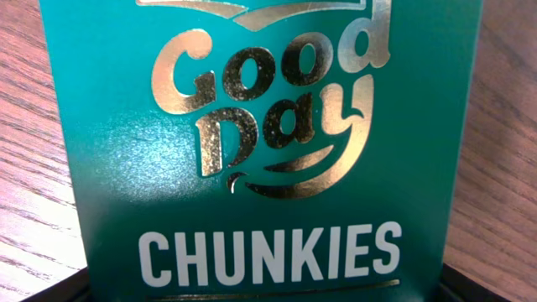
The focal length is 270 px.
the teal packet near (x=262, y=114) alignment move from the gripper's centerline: 0.1 cm to the left, 5.5 cm up
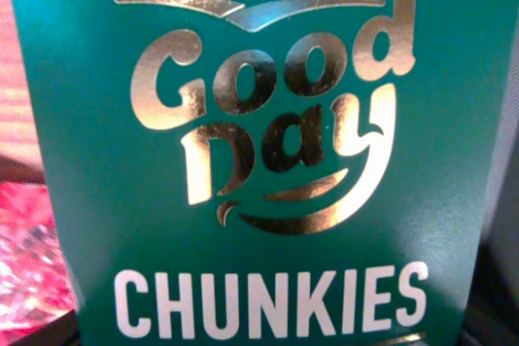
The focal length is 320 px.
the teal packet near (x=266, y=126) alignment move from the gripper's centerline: 0.1 cm to the left, 5.6 cm up
